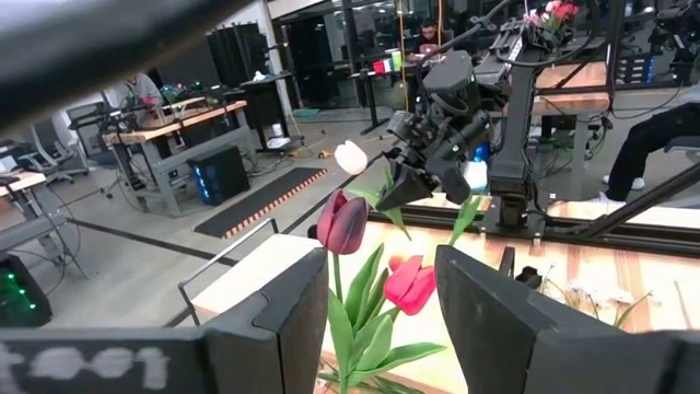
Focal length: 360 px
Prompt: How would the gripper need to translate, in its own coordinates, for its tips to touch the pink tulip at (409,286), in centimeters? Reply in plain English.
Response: In the tool frame, the pink tulip at (409,286) is offset from the fingertips by 3.1 cm right, 9.3 cm down and 12.7 cm forward.

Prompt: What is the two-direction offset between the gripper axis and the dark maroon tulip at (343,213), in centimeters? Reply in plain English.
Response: The in-plane displacement from the gripper axis to the dark maroon tulip at (343,213) amounts to 1.6 cm left and 4.0 cm down.

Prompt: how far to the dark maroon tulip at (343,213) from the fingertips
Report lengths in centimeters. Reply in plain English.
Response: Distance from the fingertips to the dark maroon tulip at (343,213): 14.3 cm.

